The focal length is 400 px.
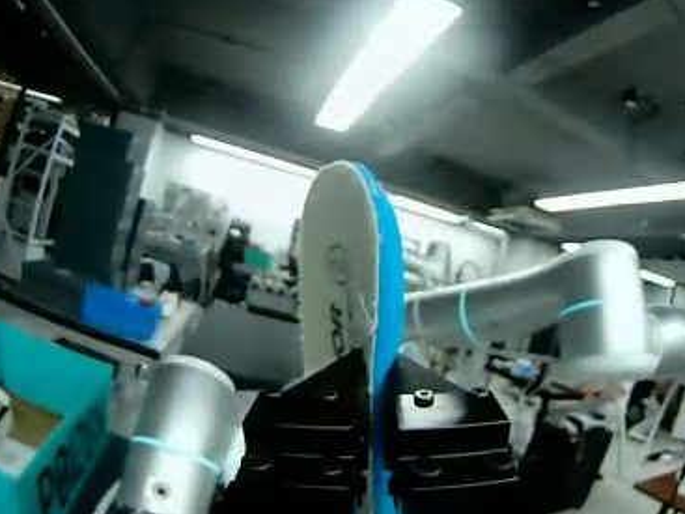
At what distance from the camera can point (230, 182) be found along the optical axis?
4938 mm

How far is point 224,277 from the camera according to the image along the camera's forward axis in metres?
4.318

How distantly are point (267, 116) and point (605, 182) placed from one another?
13.509 feet

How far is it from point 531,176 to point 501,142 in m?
0.855

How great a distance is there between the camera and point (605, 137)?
2.898 m

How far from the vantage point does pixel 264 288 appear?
4.064 meters

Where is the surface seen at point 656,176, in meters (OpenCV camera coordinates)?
(3.292, -0.758, 3.132)

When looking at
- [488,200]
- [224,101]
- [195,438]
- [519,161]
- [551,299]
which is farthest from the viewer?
[488,200]

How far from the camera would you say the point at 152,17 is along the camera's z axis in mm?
2933

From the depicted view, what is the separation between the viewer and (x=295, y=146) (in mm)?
4731

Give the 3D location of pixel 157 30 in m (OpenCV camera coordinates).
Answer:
(-1.911, -2.177, 3.159)

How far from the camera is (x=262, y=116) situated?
463.4 cm

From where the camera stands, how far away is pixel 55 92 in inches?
148.79

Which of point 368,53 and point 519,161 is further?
point 519,161

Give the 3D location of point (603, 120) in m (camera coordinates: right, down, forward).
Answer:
(2.245, -1.128, 2.708)

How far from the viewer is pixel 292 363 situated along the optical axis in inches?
65.72

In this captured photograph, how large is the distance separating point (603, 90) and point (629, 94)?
0.223 metres

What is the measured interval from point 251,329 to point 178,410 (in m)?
1.801

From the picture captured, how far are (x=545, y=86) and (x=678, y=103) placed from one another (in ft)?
3.787

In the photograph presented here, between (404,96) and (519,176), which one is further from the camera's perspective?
(519,176)

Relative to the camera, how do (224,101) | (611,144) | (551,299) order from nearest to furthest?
(551,299) → (611,144) → (224,101)

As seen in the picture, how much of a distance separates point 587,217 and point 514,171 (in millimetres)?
1499

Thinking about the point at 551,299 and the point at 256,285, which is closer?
the point at 551,299
